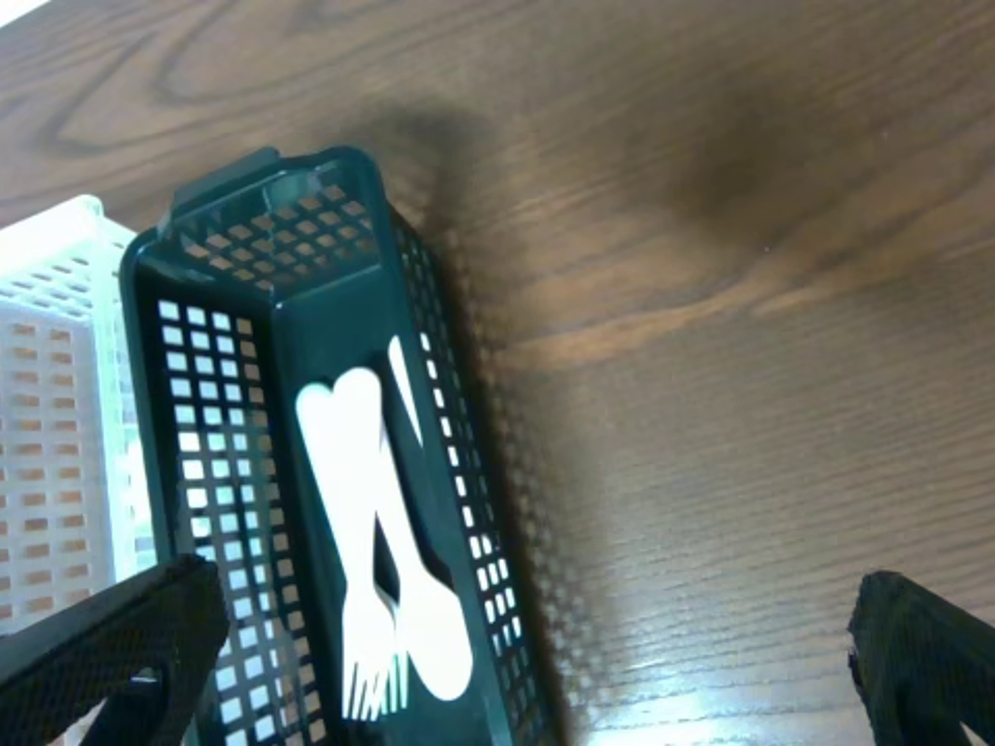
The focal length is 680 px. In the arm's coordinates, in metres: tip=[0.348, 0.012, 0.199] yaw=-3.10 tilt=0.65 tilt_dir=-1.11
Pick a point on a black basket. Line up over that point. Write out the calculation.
Black basket: pixel (278, 272)
Spot straight below the gripper: (676, 523)
Gap right in the image ≈ -0.185 m
Gap up in the image ≈ 0.117 m
Image right, in the arm's axes = (cos(yaw), sin(yaw)) = (cos(-3.10), sin(-3.10)) = (-0.999, -0.042)
Image up, in the arm's axes = (-sin(yaw), cos(yaw)) = (0.042, -0.999)
Move = gap right × image right + gap up × image up = -0.185 × (-0.999, -0.042) + 0.117 × (0.042, -0.999) = (0.190, -0.109) m
Goal = tip + move = (0.348, 0.012) + (0.190, -0.109) = (0.538, -0.097) m
Distance to move = √(0.190² + (-0.109)²) = 0.219 m
Already lined up (within 0.02 m)? 0.219 ≥ 0.02, so no
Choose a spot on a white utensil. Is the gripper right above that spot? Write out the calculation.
White utensil: pixel (338, 413)
Spot straight below the gripper: (676, 523)
Gap right in the image ≈ -0.158 m
Gap up in the image ≈ 0.049 m
Image right, in the arm's axes = (cos(yaw), sin(yaw)) = (cos(-3.10), sin(-3.10)) = (-0.999, -0.042)
Image up, in the arm's axes = (-sin(yaw), cos(yaw)) = (0.042, -0.999)
Move = gap right × image right + gap up × image up = -0.158 × (-0.999, -0.042) + 0.049 × (0.042, -0.999) = (0.160, -0.042) m
Goal = tip + move = (0.348, 0.012) + (0.160, -0.042) = (0.508, -0.030) m
Distance to move = √(0.160² + (-0.042)²) = 0.165 m
Lined up (within 0.02 m)? 0.165 ≥ 0.02, so no
